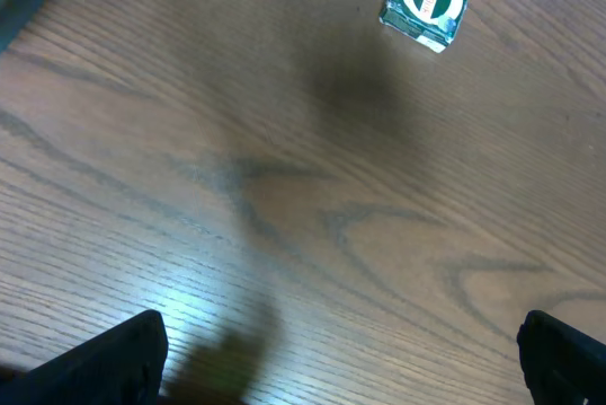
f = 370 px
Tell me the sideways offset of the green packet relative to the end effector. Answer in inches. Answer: 2.7 inches right
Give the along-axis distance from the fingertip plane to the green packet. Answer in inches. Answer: Around 10.0 inches
